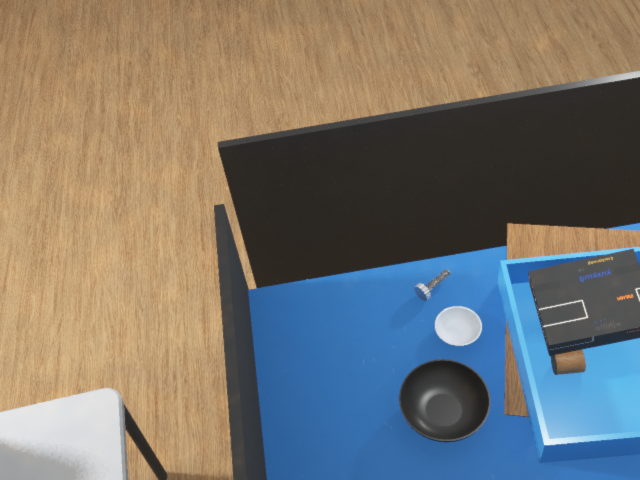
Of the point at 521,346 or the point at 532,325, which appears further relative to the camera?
the point at 532,325

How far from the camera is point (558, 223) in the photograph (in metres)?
2.20

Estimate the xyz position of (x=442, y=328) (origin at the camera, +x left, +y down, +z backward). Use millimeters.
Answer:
(-248, 179, -1630)

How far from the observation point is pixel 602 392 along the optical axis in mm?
1512

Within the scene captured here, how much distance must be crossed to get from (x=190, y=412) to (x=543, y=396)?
1.13m

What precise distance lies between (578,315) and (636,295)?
11.0cm

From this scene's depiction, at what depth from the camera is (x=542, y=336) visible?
1.60 m

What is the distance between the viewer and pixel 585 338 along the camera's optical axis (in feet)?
4.80

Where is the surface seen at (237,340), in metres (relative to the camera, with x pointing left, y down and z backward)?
(0.141, 0.172, -1.381)

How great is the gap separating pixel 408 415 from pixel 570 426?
29.5 cm

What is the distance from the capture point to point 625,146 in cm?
200.0

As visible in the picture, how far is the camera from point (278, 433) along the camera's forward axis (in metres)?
1.53

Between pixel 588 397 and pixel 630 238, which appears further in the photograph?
pixel 630 238

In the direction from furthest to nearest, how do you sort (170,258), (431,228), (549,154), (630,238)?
(170,258), (431,228), (549,154), (630,238)

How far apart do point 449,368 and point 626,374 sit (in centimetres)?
33.4

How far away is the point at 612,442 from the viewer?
1389 millimetres

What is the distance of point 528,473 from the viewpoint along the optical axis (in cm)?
143.5
